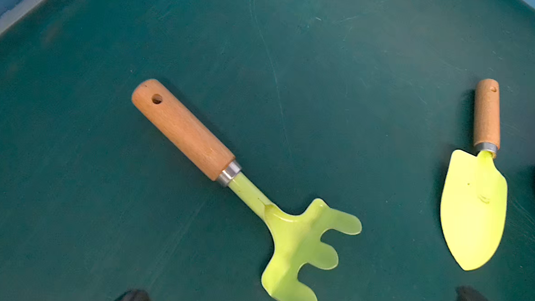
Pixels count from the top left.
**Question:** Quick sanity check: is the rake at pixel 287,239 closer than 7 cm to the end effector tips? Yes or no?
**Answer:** no

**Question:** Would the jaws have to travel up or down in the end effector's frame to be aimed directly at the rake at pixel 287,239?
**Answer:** down

